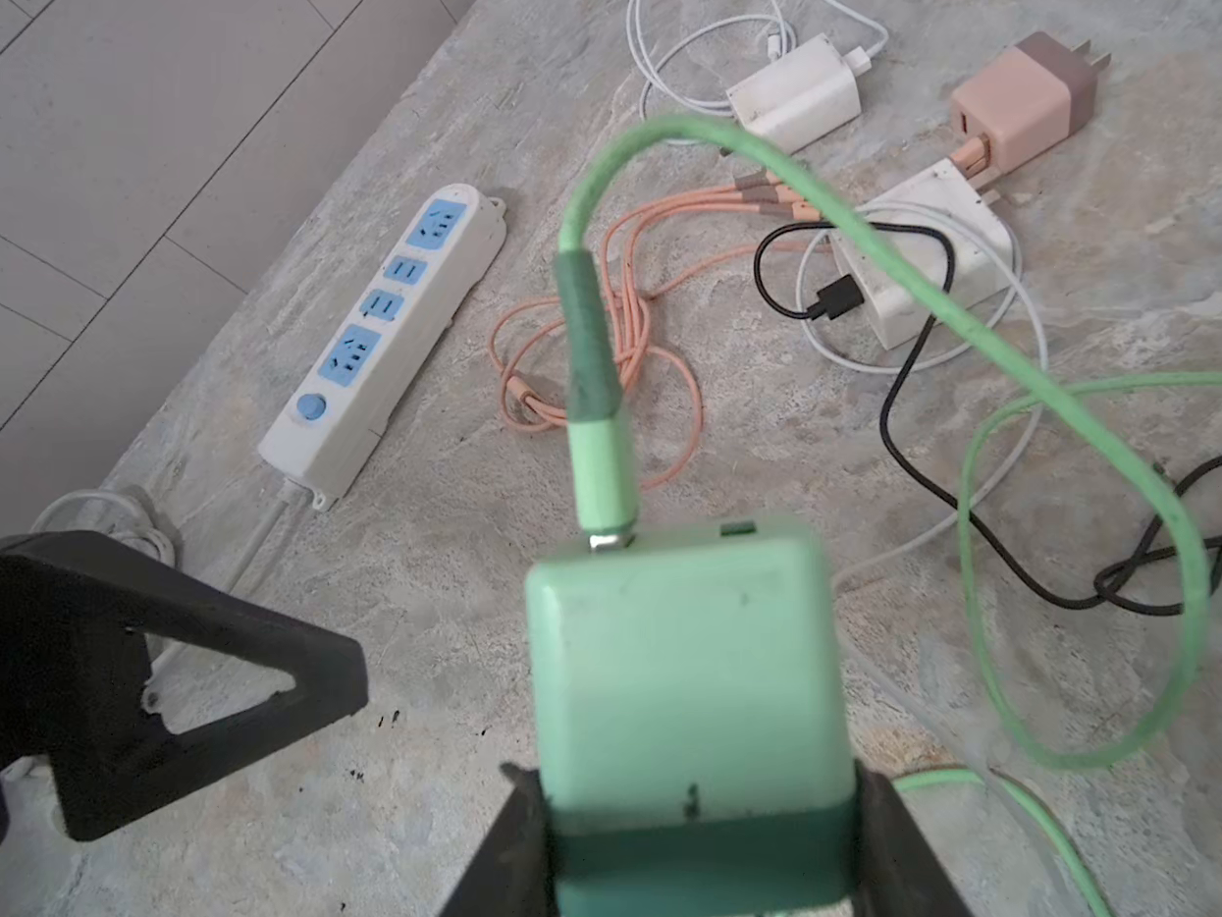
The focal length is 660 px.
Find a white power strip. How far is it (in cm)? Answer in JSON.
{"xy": [323, 436], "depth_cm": 35.8}
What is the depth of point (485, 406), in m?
0.36
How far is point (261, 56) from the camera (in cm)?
53.6
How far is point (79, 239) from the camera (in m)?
0.48
